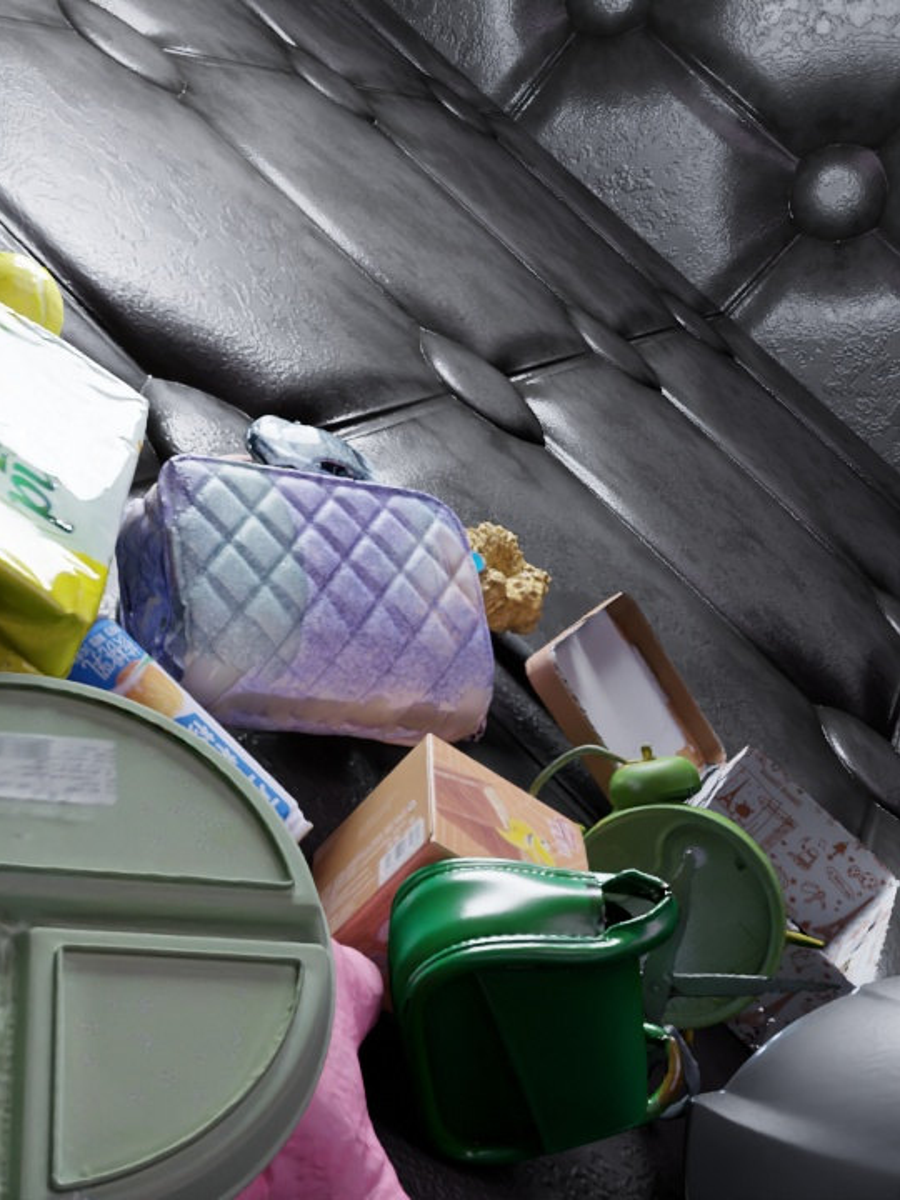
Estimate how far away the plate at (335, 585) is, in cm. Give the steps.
Edges: (318, 472), (318, 735)
Real span ~ 15.8 cm
Span in the image = 735 - 472 = 263 px
Focal length ~ 1530 px
Distance from the camera = focal length * real span / span in the image = 1530 * 15.8 / 263 = 91.9 cm
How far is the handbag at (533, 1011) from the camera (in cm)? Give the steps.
Edges: (504, 860), (504, 1164)
Real span ~ 12.6 cm
Span in the image = 1164 - 860 = 304 px
Distance from the camera = focal length * real span / span in the image = 1530 * 12.6 / 304 = 63.4 cm
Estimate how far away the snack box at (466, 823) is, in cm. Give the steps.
Edges: (336, 940), (578, 824)
Real span ~ 12.3 cm
Span in the image = sqrt((578 - 336)**2 + (940 - 824)**2) = 268 px
Distance from the camera = focal length * real span / span in the image = 1530 * 12.3 / 268 = 70.2 cm
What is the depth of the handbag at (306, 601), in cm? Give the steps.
Edges: (120, 606), (485, 606)
Real span ~ 18.7 cm
Span in the image = 485 - 120 = 365 px
Distance from the camera = focal length * real span / span in the image = 1530 * 18.7 / 365 = 78.4 cm
